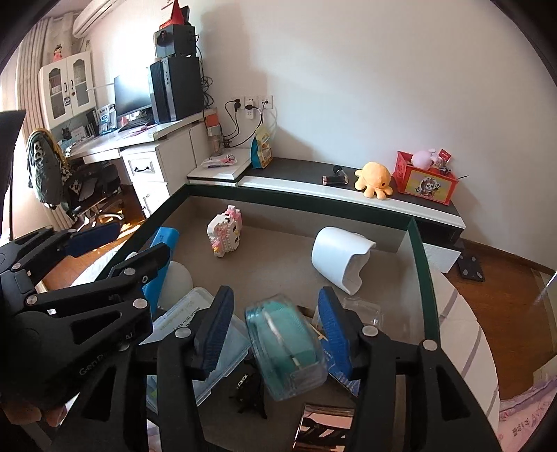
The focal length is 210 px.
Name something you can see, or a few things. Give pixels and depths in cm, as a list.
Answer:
- white cup (339, 259): 18.2 cm
- dark-rimmed box (422, 264): 15.7 cm

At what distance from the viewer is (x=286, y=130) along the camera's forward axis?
1.132 m

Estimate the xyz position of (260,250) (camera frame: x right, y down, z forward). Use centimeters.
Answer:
(-1.6, 1.3, 24.3)

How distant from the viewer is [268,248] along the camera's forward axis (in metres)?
0.245

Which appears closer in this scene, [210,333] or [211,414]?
[210,333]

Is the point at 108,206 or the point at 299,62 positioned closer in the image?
the point at 299,62

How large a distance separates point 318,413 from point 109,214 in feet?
6.602

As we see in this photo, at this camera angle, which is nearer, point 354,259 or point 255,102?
point 354,259

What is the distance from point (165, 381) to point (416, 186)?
1175mm

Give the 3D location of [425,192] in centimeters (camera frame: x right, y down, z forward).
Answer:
(78.1, -23.7, 89.3)

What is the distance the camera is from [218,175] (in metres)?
1.022

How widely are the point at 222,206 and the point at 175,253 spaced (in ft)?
0.272

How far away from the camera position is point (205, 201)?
26.6 cm

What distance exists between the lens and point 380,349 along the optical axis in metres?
0.064

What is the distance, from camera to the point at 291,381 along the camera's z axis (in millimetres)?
96

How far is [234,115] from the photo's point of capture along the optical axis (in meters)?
1.128

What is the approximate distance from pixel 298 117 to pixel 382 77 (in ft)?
1.773

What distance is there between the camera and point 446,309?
0.169 m
